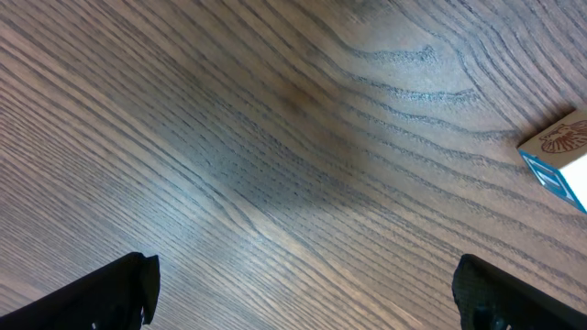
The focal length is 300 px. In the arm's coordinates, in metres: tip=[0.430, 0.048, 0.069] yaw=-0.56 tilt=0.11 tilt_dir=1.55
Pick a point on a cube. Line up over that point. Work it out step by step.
Cube: pixel (553, 152)
Where the gripper would land: (300, 178)
Gap right in the picture: about 0.111 m
Gap up in the picture: about 0.026 m
Picture right, in the arm's axes = (cos(yaw), sin(yaw)) = (cos(-0.56), sin(-0.56)) = (0.847, -0.531)
Picture up, in the arm's axes = (-sin(yaw), cos(yaw)) = (0.531, 0.847)
Move = gap right * picture right + gap up * picture up = 0.111 * (0.847, -0.531) + 0.026 * (0.531, 0.847) = (0.108, -0.037) m
Goal = tip + move = (0.430, 0.048) + (0.108, -0.037) = (0.538, 0.011) m
Distance to move = sqrt(0.108^2 + (-0.037)^2) = 0.114 m
Lined up already (within 0.02 m)? 0.114 >= 0.02, so no
